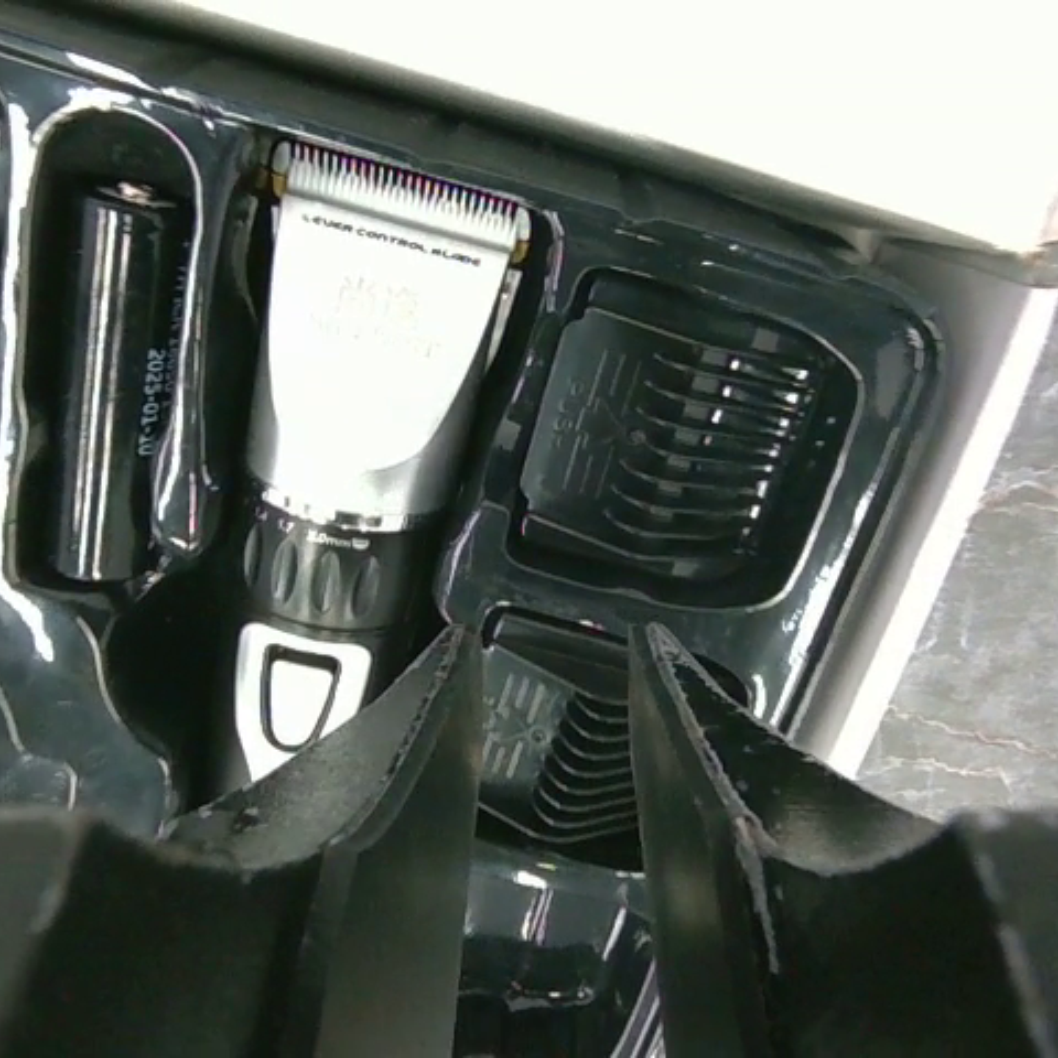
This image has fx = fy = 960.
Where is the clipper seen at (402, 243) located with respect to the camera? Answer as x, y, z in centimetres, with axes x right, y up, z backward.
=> (-2.7, 4.7, -15.6)
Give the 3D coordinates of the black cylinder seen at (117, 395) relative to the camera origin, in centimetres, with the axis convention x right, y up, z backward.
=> (-7.2, 2.2, -15.4)
